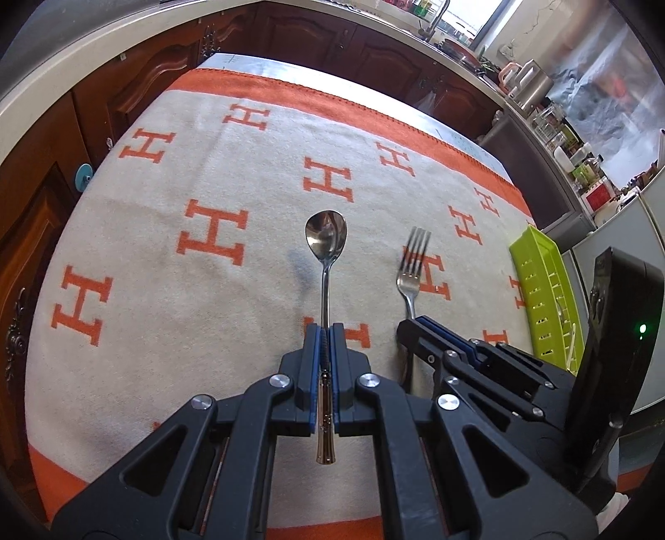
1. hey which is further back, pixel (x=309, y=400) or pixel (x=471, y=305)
pixel (x=471, y=305)
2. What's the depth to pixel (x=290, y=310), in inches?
6.1 in
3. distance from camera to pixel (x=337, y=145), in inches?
9.8 in
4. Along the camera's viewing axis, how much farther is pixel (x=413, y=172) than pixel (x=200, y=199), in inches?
4.3 in
